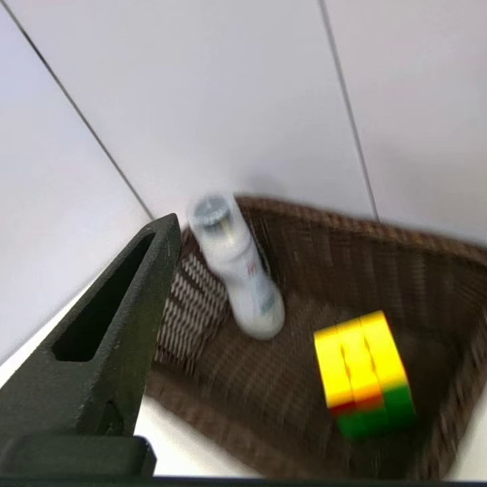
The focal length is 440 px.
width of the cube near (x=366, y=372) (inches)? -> roughly 2.2in
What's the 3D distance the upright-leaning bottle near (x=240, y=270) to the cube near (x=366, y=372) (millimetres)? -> I'd say 132mm.
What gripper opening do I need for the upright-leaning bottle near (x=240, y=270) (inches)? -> My estimate is 1.7in.
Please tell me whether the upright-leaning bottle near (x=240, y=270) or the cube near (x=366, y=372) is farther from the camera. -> The upright-leaning bottle.
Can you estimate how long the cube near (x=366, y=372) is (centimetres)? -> 8.6cm, roughly.
